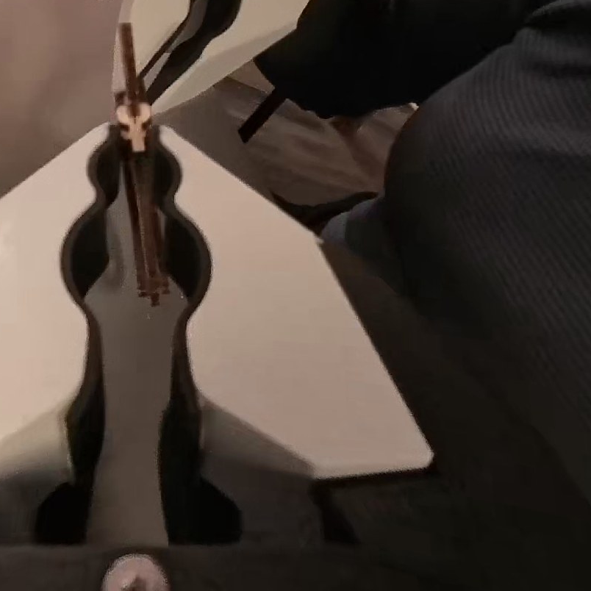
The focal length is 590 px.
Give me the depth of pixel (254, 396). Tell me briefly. Along the camera's viewing axis, pixel (254, 396) is 7.6 cm out.
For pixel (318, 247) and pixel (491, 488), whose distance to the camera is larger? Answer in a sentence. Measured from the camera, the farther of pixel (318, 247) and pixel (491, 488) is pixel (318, 247).
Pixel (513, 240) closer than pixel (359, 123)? yes
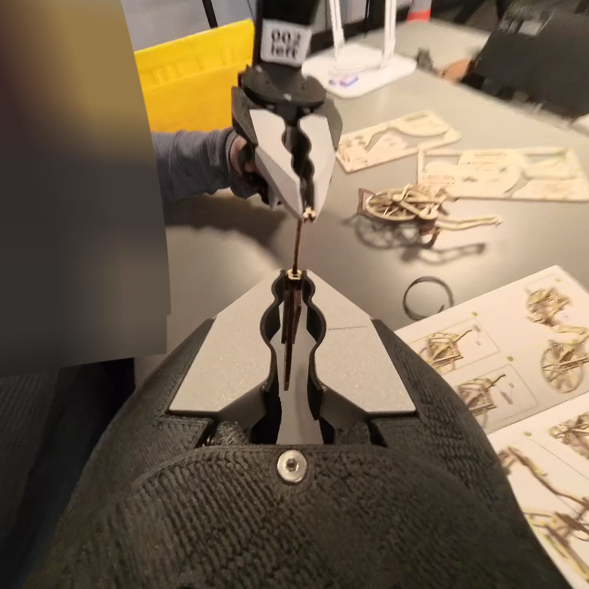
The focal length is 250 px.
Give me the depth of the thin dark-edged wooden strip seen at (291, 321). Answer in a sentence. Along the camera's viewing axis, the thin dark-edged wooden strip seen at (291, 321) is 14.7 cm out.
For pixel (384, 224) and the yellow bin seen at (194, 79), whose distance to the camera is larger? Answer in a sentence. Measured from the camera, the farther of pixel (384, 224) and the yellow bin seen at (194, 79) is the yellow bin seen at (194, 79).
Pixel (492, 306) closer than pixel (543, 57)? yes
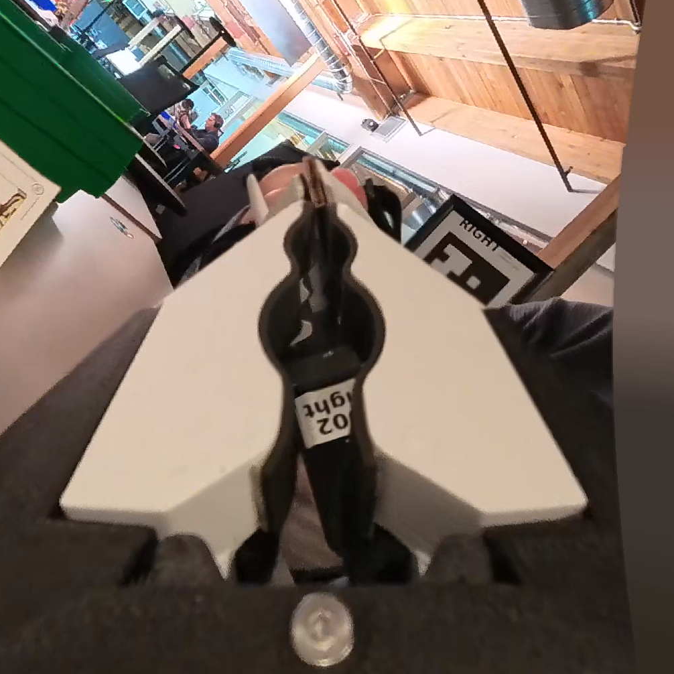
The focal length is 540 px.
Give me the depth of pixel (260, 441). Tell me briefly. Along the camera's viewing axis, pixel (260, 441) is 7.4 cm out.
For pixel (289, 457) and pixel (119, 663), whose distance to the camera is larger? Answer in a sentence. Measured from the camera, the farther of pixel (289, 457) and pixel (119, 663) is pixel (289, 457).
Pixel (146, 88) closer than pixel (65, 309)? no
